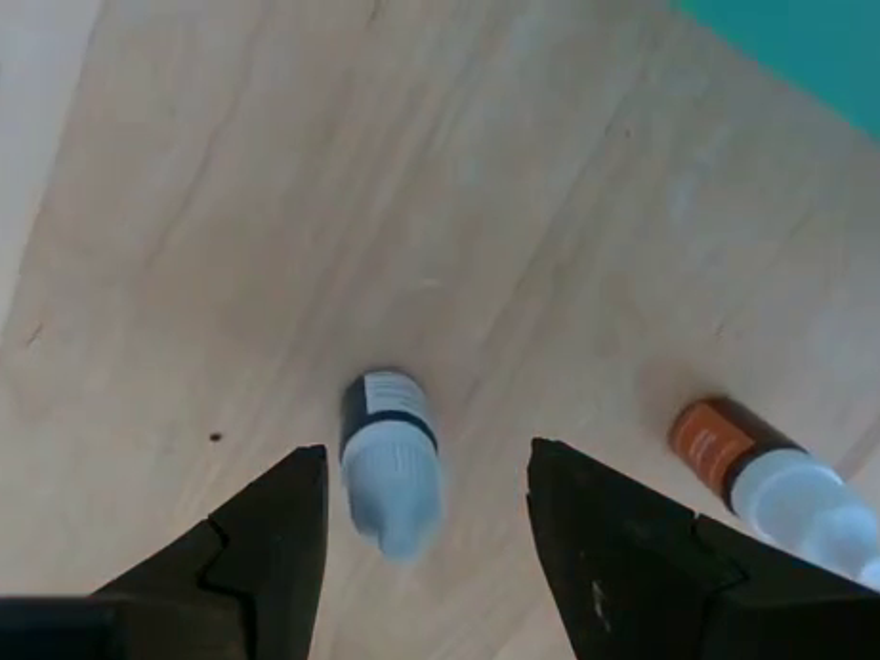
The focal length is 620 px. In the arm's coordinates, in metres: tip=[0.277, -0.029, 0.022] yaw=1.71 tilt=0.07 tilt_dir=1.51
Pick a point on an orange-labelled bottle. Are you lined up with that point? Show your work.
Orange-labelled bottle: pixel (762, 483)
Where the gripper would land: (423, 456)
Gap right in the image ≈ 0.066 m
Gap up in the image ≈ -0.008 m
Image right, in the arm's axes = (cos(yaw), sin(yaw)) = (cos(1.71), sin(1.71)) = (-0.139, 0.990)
Image up, in the arm's axes = (-sin(yaw), cos(yaw)) = (-0.990, -0.139)
Move = gap right × image right + gap up × image up = 0.066 × (-0.139, 0.990) + (-0.008) × (-0.990, -0.139) = (-0.001, 0.066) m
Target = tip + move = (0.277, -0.029) + (-0.001, 0.066) = (0.276, 0.037) m
Distance to move = √((-0.001)² + 0.066²) = 0.066 m
Lined up (within 0.02 m)? 0.066 ≥ 0.02, so no
